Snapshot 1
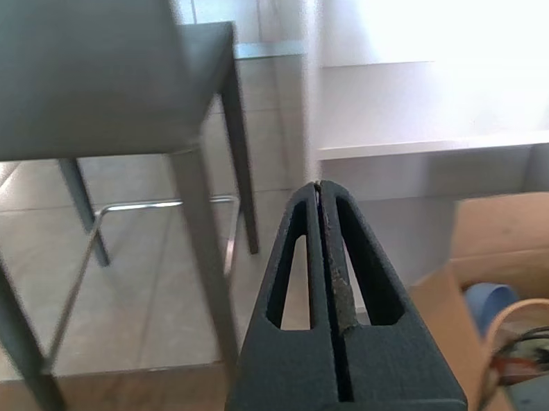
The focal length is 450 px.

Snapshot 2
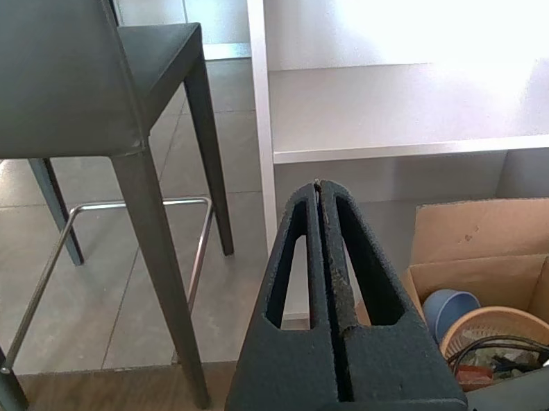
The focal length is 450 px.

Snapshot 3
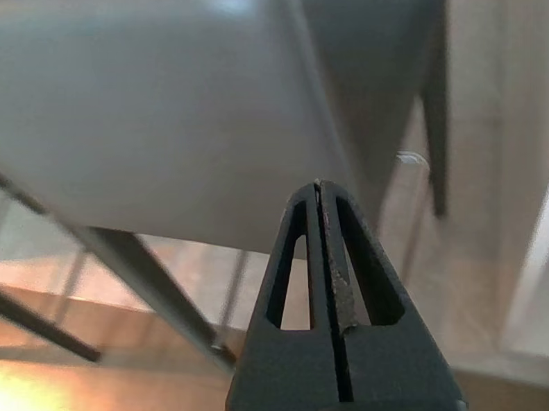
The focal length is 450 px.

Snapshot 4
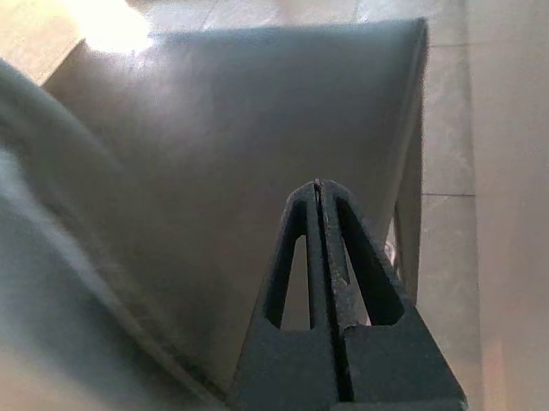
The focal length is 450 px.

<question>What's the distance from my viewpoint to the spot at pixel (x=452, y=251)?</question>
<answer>about 846 mm</answer>
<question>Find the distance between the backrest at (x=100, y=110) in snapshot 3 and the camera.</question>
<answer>about 264 mm</answer>
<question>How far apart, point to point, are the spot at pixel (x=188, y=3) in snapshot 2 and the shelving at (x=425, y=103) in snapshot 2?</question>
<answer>about 1754 mm</answer>
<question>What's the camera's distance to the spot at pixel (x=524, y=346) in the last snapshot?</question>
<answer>about 400 mm</answer>
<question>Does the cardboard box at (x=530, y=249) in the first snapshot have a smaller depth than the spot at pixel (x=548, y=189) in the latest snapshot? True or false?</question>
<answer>false</answer>
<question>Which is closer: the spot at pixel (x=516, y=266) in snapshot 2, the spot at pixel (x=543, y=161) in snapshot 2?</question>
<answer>the spot at pixel (x=516, y=266) in snapshot 2</answer>
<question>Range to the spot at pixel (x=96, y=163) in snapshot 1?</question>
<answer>about 1514 mm</answer>
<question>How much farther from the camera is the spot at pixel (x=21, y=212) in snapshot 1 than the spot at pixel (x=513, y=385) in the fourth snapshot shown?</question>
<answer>878 mm</answer>
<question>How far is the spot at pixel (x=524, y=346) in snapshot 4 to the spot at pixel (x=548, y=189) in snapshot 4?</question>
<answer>about 160 mm</answer>
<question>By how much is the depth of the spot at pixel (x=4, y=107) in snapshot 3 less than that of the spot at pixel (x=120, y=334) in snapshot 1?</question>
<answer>636 mm</answer>
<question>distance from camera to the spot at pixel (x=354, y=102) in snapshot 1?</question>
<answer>about 707 mm</answer>
